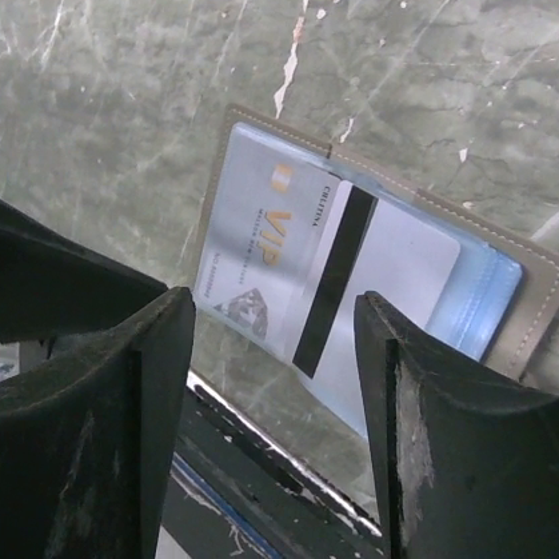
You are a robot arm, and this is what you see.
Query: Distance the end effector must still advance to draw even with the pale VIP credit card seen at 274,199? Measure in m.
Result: Approx. 0.073 meters
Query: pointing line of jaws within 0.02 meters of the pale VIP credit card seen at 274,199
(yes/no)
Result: No
